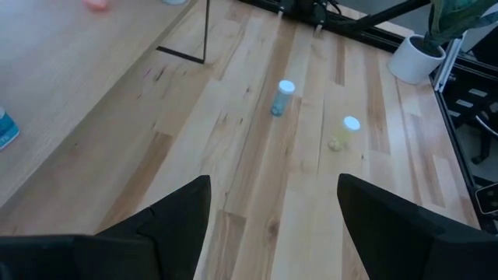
Which direction, right or left, would a camera pan that heads away from the blue-edged label at (x=9, y=129)?
right
Which word wrongly describes where the cap at (x=285, y=85) is relative to the blue-edged label at (x=9, y=129), right or left?
left
